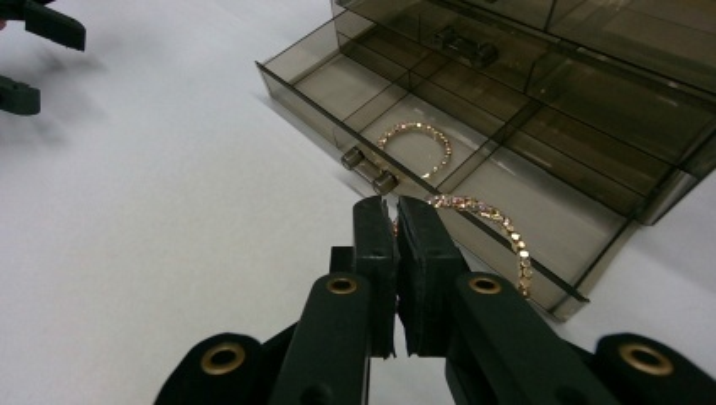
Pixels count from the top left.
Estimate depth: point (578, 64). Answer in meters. 0.155
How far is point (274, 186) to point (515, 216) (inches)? 5.3
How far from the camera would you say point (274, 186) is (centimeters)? 22.0
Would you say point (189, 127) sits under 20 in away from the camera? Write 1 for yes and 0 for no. 1
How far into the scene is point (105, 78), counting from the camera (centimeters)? 31.1
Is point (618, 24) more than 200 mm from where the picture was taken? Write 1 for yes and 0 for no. 0
